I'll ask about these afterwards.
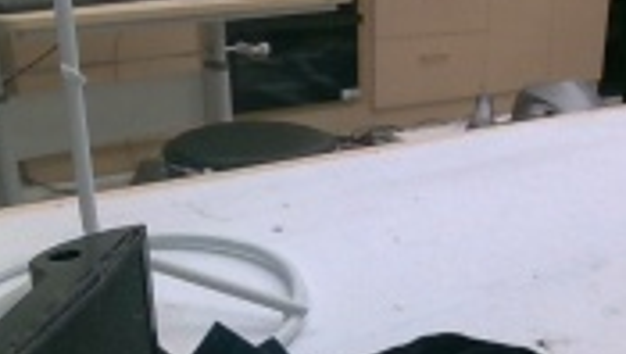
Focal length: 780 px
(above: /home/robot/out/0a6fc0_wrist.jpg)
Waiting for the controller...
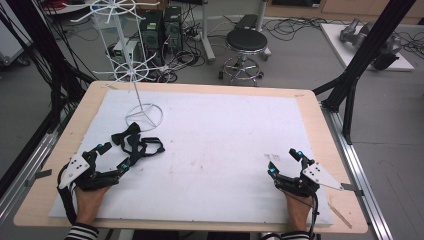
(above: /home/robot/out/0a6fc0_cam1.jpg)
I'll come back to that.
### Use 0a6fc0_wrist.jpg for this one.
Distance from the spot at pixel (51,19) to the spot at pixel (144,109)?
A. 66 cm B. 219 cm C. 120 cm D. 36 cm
A. 66 cm

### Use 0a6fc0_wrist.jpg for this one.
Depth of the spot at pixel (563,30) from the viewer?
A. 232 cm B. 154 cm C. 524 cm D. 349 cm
D. 349 cm

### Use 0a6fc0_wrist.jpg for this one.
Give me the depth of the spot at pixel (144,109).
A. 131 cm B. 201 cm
B. 201 cm

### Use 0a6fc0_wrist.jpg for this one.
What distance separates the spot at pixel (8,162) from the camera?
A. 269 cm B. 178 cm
B. 178 cm

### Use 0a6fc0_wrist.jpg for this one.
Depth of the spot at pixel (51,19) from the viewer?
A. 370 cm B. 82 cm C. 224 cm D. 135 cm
D. 135 cm

